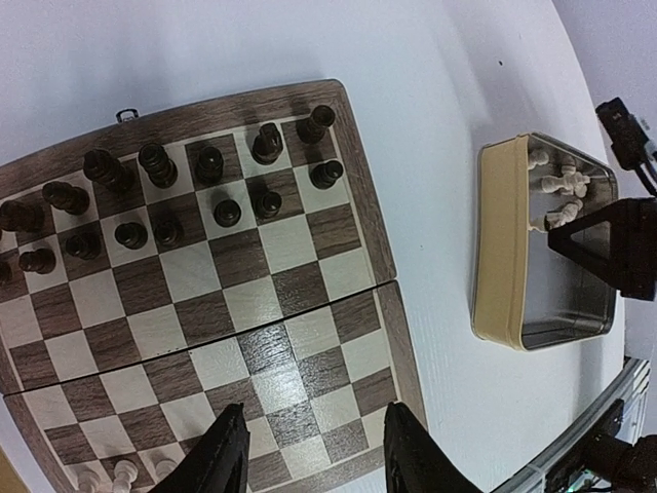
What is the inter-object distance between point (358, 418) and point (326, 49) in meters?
0.278

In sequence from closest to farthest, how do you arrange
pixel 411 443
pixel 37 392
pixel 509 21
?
pixel 411 443
pixel 37 392
pixel 509 21

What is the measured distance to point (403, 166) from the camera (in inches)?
10.45

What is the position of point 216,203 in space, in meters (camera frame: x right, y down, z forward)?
(-0.061, -0.022, 0.200)

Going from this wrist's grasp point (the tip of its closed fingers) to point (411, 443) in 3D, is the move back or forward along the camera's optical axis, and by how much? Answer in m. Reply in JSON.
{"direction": "back", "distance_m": 0.023}

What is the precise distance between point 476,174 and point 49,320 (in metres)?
0.348

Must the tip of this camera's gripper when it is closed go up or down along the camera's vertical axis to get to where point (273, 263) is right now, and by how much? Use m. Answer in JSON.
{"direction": "up", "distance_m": 0.039}

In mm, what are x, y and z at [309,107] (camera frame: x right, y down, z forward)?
(-6, -87, 218)

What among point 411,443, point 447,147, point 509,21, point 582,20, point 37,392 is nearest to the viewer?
point 411,443

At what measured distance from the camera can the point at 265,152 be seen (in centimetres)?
18.4

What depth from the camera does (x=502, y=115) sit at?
0.303 metres

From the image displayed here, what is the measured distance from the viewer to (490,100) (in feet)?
0.979

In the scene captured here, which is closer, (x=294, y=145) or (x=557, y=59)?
(x=294, y=145)

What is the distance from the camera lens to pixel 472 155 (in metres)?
0.288

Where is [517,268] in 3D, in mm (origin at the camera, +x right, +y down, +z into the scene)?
(153, 21, 239)

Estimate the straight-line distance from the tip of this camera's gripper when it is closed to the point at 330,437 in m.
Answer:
0.151

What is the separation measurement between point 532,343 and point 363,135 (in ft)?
0.745

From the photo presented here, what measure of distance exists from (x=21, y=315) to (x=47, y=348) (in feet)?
0.089

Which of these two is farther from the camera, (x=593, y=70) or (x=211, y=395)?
(x=593, y=70)

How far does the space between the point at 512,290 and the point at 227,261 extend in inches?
8.28

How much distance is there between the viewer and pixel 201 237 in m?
0.197

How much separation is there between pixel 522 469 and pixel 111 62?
0.591 m

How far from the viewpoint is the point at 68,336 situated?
17.0 cm

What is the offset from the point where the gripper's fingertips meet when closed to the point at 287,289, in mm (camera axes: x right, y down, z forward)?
(-19, -23, 118)

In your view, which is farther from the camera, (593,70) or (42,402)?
(593,70)

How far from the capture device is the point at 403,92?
0.878ft

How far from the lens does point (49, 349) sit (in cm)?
16.5
